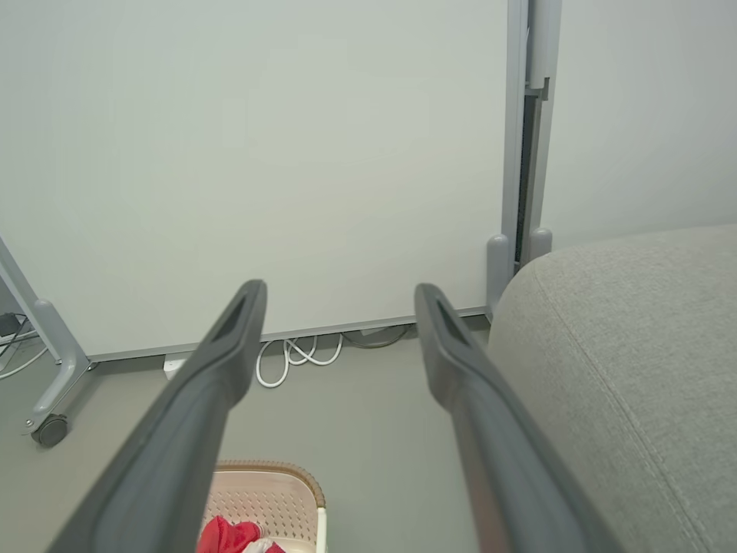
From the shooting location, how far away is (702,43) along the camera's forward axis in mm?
558

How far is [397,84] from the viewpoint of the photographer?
57.4 centimetres

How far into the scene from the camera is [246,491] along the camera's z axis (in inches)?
18.75

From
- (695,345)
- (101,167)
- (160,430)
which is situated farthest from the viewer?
(101,167)

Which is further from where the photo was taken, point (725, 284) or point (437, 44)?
point (437, 44)

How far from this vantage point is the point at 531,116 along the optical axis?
0.615 m

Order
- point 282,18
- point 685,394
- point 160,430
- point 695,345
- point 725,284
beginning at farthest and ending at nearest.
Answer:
point 282,18
point 725,284
point 695,345
point 685,394
point 160,430

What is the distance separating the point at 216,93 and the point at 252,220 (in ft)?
0.707

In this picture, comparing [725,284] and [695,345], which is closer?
[695,345]

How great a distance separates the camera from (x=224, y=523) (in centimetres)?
45.3

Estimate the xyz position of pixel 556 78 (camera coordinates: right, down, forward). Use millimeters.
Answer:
(286, -303, 581)

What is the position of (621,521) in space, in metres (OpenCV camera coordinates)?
(0.156, 0.151, 0.233)

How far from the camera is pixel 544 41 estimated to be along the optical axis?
1.822 feet

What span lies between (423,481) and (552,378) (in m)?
0.340

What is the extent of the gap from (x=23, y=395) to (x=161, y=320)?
0.459 m

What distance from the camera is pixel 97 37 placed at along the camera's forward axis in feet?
1.681

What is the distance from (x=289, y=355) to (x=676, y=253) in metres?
0.713

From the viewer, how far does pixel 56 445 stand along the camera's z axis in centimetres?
70.8

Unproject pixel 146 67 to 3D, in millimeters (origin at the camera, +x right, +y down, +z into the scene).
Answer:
(-339, -318, 539)

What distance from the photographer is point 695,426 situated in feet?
0.768

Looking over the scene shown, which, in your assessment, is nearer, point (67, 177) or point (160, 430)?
point (160, 430)

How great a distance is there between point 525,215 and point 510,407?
702 millimetres

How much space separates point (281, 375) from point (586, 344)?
0.630 meters
